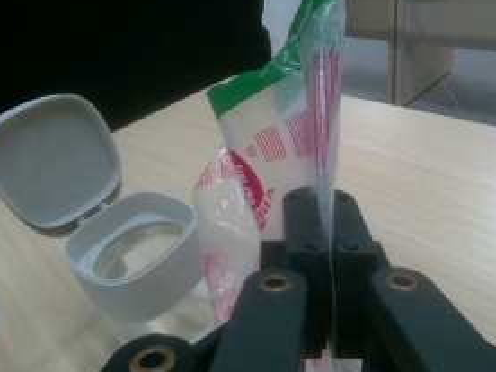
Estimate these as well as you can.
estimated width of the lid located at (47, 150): 74 mm
